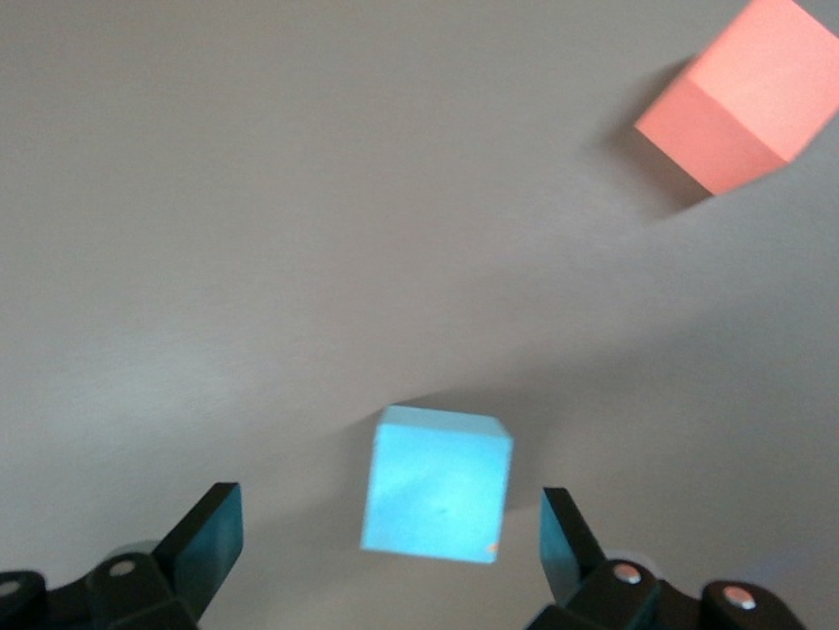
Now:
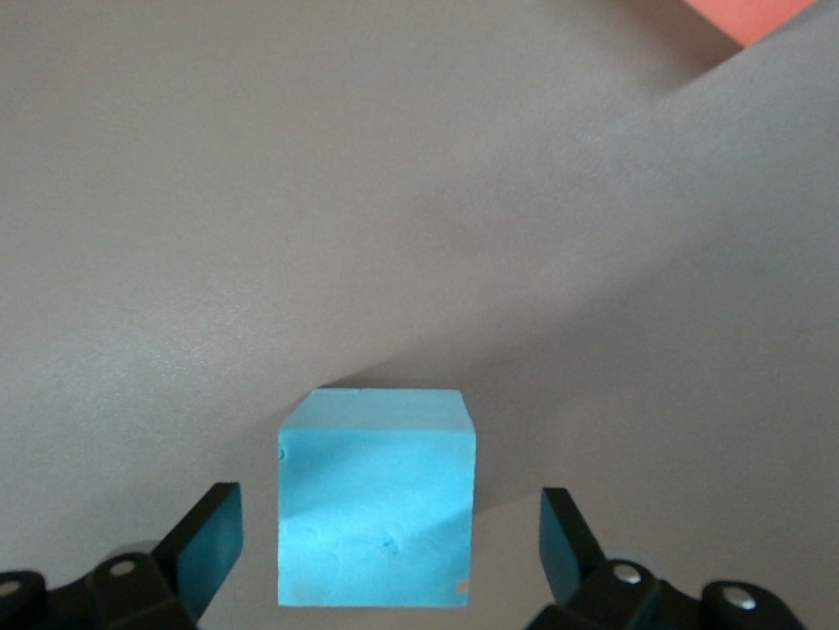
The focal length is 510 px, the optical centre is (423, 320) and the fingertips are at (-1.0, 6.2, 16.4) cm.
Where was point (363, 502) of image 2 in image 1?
[427, 481]
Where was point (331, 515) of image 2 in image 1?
[404, 487]
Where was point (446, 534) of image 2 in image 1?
[483, 508]
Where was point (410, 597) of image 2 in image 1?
[454, 552]
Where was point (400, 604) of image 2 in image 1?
[446, 556]
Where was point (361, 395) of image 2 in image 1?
[425, 412]
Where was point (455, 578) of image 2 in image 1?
[487, 541]
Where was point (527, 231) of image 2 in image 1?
[552, 307]
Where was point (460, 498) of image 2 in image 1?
[496, 483]
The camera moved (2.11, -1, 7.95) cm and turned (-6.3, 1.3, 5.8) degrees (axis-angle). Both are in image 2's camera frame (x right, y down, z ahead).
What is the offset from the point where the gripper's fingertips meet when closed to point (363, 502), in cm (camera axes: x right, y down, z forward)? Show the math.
Same point in image 1: (427, 481)
Lens distortion: small
Without the rotation = (427, 481) rotated by (6.3, -1.3, -5.8) degrees = (428, 421)
Shift in y = 421 - 502 = -81 px
Pixels from centre = 421 - 320 = 101 px
Depth = (focal length * move down - pixels from centre * move ahead) / shift = (510 * (-1) - 101 * 7.95) / (-81) = (-510 - 802.95) / (-81) = -1312.95 / (-81) = 16.2 cm
Right of the camera = (x - centre x) * depth / focal length = (363 - 423) * 16.2 / 510 = -1.9 cm
Down from the camera = (y - centre y) * depth / focal length = (502 - 320) * 16.2 / 510 = 5.8 cm
From the fingertips = (right, down, depth) - fingertips = (-1.9, 5.8, 16.2) - (-1.0, 6.2, 16.4) = (-0.9, -0.4, -0.2) cm
Between the fingers? yes
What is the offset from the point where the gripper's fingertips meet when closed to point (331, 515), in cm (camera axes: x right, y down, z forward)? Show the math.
Same point in image 1: (404, 487)
Lens distortion: small
Without the rotation = (404, 487) rotated by (6.3, -1.3, -5.8) degrees = (407, 429)
Shift in y = 429 - 515 = -86 px
Pixels from centre = 429 - 320 = 109 px
Depth = (focal length * move down - pixels from centre * move ahead) / shift = (510 * (-1) - 109 * 7.95) / (-86) = (-510 - 866.55) / (-86) = -1376.55 / (-86) = 16.0 cm
Right of the camera = (x - centre x) * depth / focal length = (331 - 423) * 16.0 / 510 = -2.9 cm
Down from the camera = (y - centre y) * depth / focal length = (515 - 320) * 16.0 / 510 = 6.1 cm
From the fingertips = (right, down, depth) - fingertips = (-2.9, 6.1, 16.0) - (-1.0, 6.2, 16.4) = (-1.9, -0.1, -0.4) cm
Between the fingers? yes
